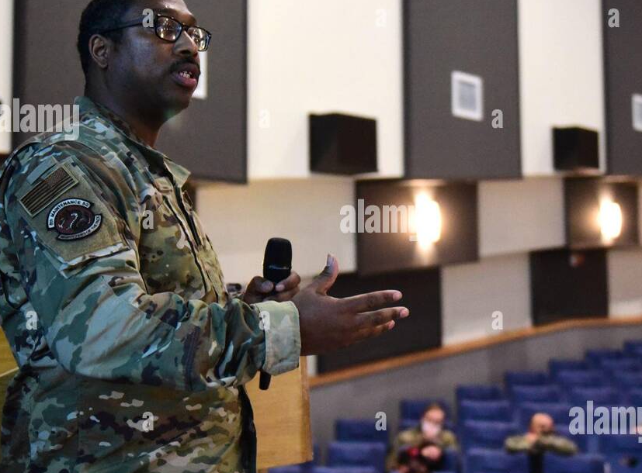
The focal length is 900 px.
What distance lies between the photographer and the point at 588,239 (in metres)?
11.2

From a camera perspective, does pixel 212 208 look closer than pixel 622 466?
No

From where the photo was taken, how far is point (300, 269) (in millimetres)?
7133

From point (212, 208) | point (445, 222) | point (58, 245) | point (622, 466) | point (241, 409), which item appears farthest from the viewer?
point (445, 222)

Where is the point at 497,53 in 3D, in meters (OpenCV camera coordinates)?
(1.75, -1.82, 8.86)

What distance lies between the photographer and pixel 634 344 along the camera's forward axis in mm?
11026

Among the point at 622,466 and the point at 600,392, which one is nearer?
the point at 622,466

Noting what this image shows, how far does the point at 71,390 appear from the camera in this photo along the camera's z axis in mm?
1227

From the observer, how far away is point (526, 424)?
22.6 ft

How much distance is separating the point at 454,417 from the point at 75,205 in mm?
8739

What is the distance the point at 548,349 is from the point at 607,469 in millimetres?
5854

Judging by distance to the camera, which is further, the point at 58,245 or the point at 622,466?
the point at 622,466

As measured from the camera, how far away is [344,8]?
7.22 meters

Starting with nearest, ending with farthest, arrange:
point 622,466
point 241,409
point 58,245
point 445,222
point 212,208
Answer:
point 58,245
point 241,409
point 622,466
point 212,208
point 445,222

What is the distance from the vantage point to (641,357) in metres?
10.2

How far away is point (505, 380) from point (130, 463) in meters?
8.77

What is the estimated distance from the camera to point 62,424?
122cm

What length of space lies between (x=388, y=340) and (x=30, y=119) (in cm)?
487

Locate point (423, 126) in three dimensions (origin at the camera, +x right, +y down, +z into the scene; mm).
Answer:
(905, -969, 7899)

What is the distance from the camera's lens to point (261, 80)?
6568mm

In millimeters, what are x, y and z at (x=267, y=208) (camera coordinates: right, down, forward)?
(-414, -220, 7039)

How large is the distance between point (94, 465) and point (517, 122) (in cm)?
839

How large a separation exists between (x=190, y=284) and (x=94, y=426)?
239 millimetres
